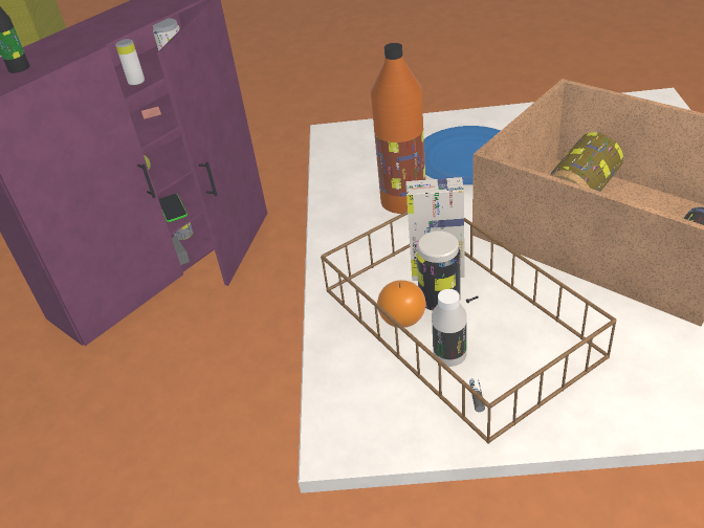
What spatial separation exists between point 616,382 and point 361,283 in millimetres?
434

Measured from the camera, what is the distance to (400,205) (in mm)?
1356

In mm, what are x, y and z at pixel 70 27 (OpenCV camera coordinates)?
(-867, -728, 2245)

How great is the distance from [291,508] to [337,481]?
1027 mm

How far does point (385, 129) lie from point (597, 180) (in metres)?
0.378

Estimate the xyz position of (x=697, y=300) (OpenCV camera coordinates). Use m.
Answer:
(0.503, 0.053, 1.061)

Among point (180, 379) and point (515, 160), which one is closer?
point (515, 160)

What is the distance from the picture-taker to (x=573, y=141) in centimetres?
139.9

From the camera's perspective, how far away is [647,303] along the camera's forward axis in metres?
1.124

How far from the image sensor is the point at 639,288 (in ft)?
3.671

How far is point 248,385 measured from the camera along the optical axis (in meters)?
2.245

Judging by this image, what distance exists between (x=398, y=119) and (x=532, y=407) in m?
0.530

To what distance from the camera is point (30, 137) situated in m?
2.027

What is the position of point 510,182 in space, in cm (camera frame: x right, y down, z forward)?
(25.5, -13.1, 117.0)

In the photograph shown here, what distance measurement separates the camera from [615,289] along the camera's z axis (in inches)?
45.34

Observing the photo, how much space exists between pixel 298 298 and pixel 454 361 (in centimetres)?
149.3

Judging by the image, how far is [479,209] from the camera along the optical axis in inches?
49.22

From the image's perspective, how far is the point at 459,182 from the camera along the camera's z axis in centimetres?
111.7

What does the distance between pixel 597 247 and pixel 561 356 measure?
9.62 inches
